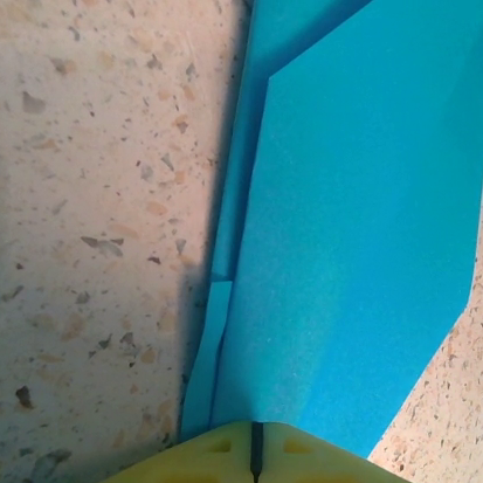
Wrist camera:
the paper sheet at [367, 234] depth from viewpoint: 11 cm
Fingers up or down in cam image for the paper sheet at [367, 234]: Up
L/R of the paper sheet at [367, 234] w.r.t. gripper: Right
